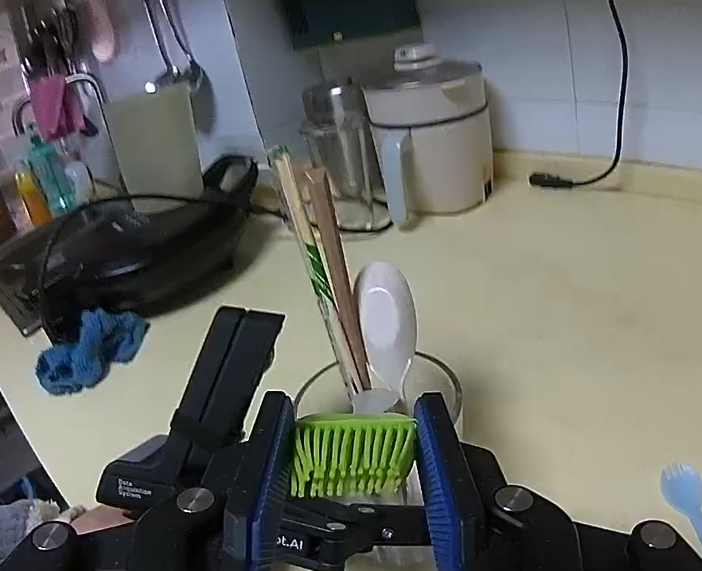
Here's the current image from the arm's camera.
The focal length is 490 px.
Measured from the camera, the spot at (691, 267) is 17.0 in away.
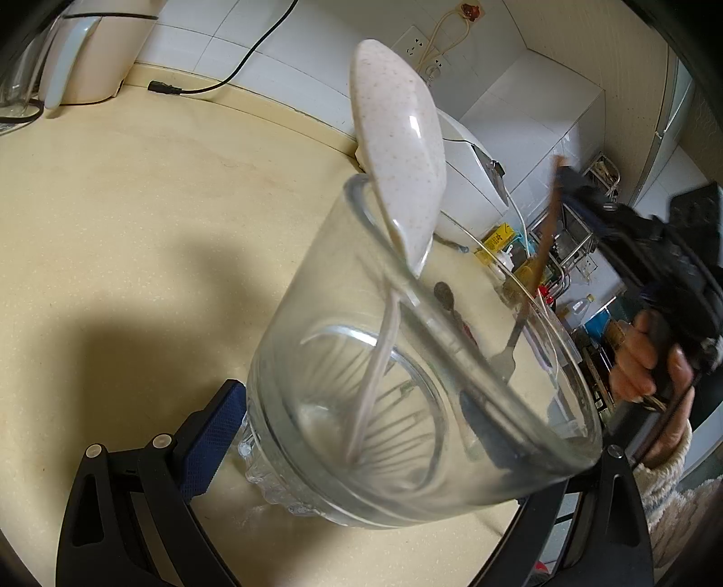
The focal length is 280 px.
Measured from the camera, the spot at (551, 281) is 30.3 in away.
